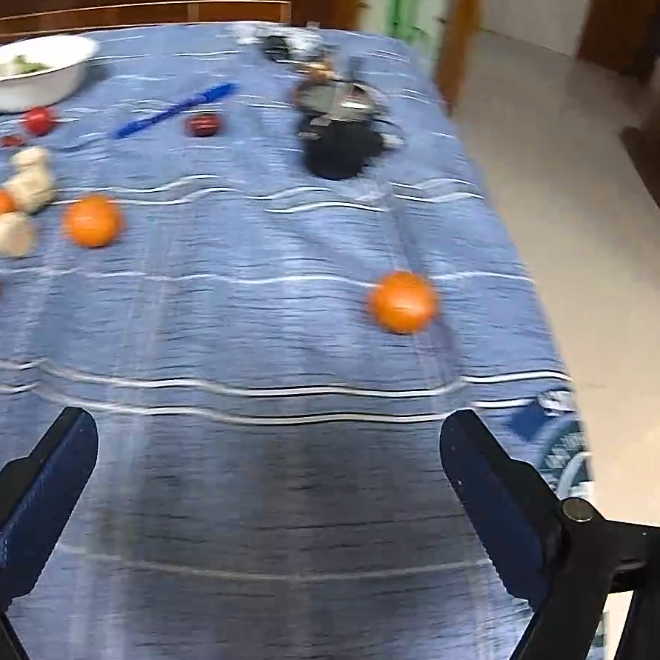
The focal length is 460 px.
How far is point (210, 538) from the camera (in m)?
0.164
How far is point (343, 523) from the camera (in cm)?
16.7
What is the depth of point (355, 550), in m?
0.158
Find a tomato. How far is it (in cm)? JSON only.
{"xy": [38, 119], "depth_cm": 36.6}
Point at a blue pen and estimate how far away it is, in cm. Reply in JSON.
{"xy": [227, 89], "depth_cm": 42.9}
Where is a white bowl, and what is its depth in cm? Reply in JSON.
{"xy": [9, 92], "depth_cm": 37.7}
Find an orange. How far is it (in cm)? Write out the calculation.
Pixel: (404, 303)
Opposite edges: (381, 279), (426, 324)
Size in pixels = √((426 - 381)² + (324 - 279)²) = 64 px
Real size ≈ 3.3 cm
Depth = focal length · real size / size in pixels = 460 · 3.3 / 64 = 23.7 cm
